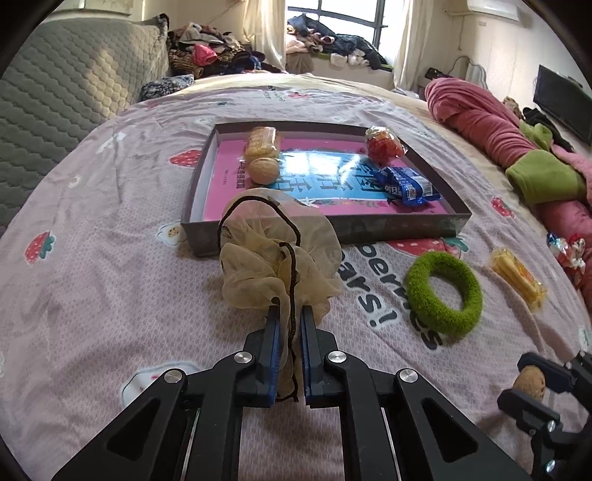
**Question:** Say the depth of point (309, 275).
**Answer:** Its depth is about 4.5 inches.

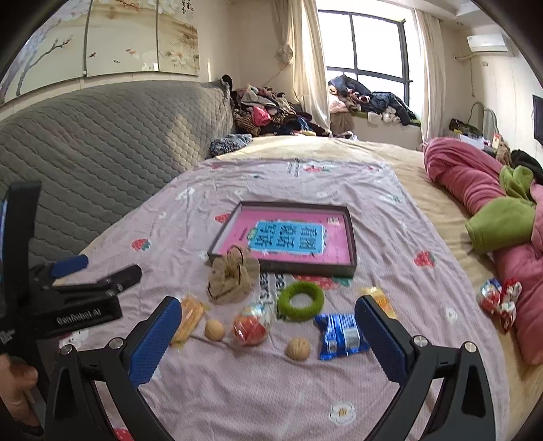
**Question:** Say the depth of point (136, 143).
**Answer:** Its depth is about 28.1 inches.

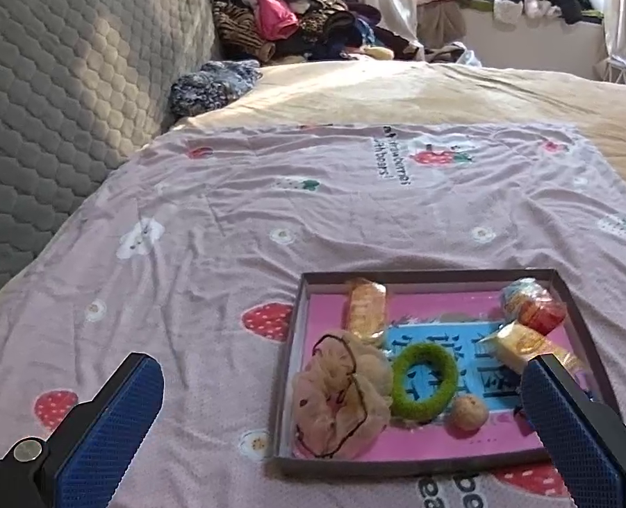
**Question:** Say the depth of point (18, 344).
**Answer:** Its depth is about 17.0 inches.

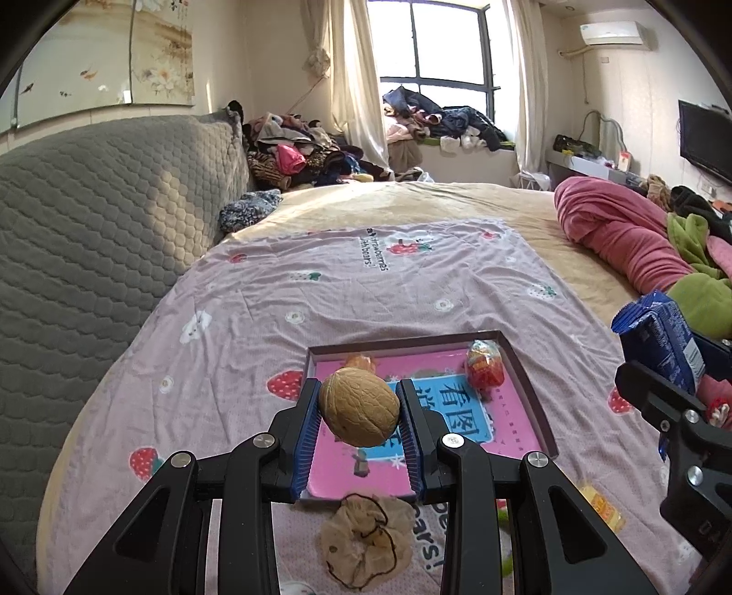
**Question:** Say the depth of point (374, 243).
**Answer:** Its depth is about 29.5 inches.

